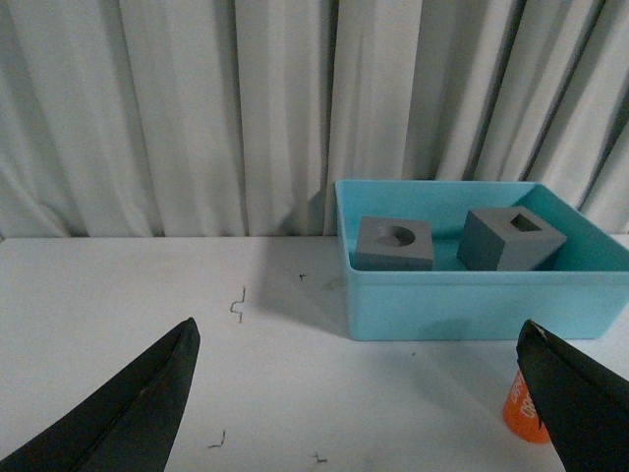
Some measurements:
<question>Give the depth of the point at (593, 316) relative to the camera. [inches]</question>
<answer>Depth: 16.7 in.</answer>
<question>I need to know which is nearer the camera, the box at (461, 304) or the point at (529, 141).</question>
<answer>The box at (461, 304) is closer.</answer>
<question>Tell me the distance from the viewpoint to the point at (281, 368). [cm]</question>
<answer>It's 41.2 cm away.</answer>
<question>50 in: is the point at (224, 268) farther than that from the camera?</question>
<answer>no</answer>
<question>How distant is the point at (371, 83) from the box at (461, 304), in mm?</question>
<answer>Close to 290 mm.</answer>
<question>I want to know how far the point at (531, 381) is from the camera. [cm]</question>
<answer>Roughly 9.5 cm.</answer>
